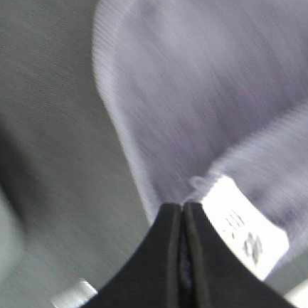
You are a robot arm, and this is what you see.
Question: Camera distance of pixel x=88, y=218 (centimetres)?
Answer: 32.3 centimetres

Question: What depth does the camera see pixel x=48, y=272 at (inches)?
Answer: 13.5 inches

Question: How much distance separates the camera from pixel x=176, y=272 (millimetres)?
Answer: 80 millimetres

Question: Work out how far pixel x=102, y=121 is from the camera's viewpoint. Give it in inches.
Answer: 11.7 inches

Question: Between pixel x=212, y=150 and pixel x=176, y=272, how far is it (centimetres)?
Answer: 21.2 centimetres

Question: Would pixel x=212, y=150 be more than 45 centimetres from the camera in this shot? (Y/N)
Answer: N

